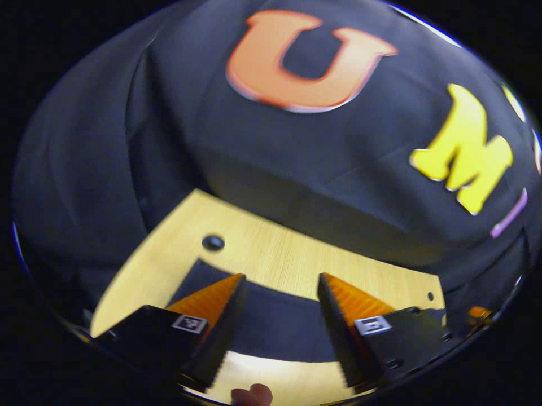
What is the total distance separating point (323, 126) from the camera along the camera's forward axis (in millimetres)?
307

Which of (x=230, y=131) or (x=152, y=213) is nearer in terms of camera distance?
(x=230, y=131)

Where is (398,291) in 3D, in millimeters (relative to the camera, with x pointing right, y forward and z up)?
(411, 415, -331)

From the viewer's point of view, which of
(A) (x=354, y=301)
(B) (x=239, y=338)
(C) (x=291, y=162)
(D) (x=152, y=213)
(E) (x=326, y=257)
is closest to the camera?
(A) (x=354, y=301)

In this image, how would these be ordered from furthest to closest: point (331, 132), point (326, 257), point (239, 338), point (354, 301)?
point (326, 257)
point (331, 132)
point (239, 338)
point (354, 301)

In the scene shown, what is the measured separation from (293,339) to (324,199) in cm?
35.0

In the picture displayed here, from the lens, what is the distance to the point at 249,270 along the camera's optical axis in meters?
0.36

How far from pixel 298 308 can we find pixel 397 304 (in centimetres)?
35.4

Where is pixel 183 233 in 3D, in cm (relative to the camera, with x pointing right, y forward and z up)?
(-20.7, 38.5, -8.0)

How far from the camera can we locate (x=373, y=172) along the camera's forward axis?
0.33 metres

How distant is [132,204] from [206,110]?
0.43 metres

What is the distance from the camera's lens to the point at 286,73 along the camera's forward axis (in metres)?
0.26

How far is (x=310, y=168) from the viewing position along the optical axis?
359mm

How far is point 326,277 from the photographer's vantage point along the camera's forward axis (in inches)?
5.01

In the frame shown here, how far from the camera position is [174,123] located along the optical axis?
35.6 cm

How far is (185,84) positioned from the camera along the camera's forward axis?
28.5cm

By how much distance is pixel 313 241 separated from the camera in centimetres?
49.5

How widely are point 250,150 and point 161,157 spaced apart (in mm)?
294

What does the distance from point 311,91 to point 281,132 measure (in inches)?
4.46

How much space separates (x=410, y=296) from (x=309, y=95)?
0.74 meters

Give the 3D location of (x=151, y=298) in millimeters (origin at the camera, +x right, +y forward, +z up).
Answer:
(-232, 239, -199)

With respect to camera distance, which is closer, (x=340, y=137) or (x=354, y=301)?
(x=354, y=301)

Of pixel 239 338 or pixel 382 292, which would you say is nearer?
pixel 239 338
